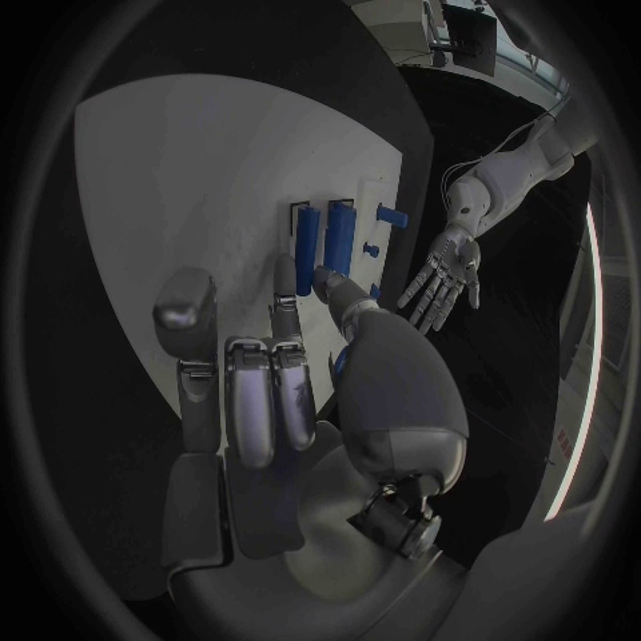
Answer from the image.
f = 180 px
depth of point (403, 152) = 29.1 cm.
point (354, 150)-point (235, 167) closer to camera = Point (235, 167).
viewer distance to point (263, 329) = 17.1 cm.
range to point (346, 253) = 17.9 cm.
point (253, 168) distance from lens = 10.5 cm.
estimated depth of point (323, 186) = 16.2 cm.
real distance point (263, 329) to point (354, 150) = 19.3 cm.
